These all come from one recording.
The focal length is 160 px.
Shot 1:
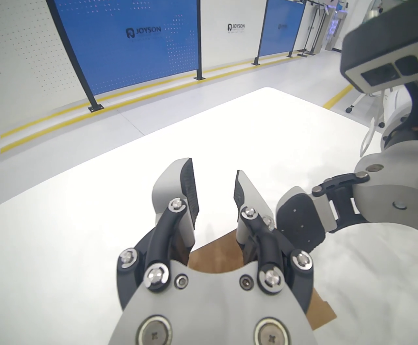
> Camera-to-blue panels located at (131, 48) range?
~1.62 meters.
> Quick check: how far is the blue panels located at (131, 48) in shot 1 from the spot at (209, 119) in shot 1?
~1.90 meters.
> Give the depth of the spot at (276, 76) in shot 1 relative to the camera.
~2.68 meters.
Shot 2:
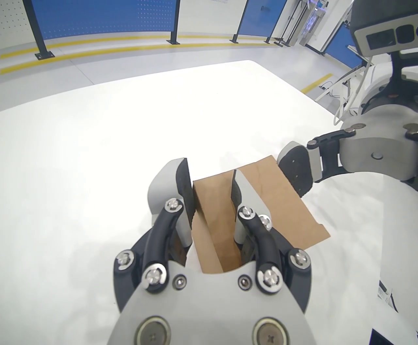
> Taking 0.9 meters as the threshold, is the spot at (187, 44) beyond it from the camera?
Yes.
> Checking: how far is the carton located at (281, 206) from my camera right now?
~0.12 meters.
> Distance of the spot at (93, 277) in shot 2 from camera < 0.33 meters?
Yes.
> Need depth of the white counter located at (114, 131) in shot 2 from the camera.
~0.25 meters.
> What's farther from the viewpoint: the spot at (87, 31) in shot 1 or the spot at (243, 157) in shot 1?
The spot at (87, 31) in shot 1.
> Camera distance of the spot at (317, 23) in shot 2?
~4.35 meters.
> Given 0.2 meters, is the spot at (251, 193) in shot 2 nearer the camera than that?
Yes.
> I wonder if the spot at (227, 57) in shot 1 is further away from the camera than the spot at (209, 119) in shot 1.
Yes.
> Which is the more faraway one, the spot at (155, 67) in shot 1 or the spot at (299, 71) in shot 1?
The spot at (299, 71) in shot 1.
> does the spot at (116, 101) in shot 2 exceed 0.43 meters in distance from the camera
No.
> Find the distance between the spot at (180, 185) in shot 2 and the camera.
~0.10 meters.
